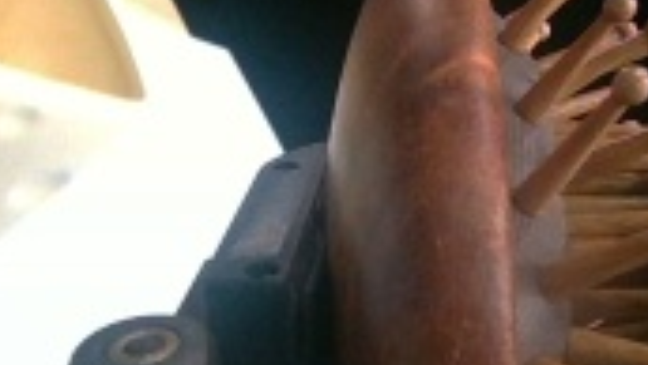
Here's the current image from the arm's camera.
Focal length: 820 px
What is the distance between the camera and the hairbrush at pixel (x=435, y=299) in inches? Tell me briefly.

Roughly 2.8 inches.

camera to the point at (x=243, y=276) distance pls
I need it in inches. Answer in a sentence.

I'd say 3.2 inches.

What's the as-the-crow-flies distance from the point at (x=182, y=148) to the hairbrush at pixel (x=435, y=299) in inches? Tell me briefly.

Just about 15.9 inches.

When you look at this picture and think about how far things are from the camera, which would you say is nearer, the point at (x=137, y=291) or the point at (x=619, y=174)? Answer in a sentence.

The point at (x=619, y=174) is nearer the lens.

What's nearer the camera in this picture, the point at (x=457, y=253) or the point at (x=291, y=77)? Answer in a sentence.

The point at (x=457, y=253) sits closer.

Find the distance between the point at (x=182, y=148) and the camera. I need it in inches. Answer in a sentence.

I'd say 18.2 inches.

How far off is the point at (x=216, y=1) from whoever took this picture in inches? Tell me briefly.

Approximately 58.3 inches.

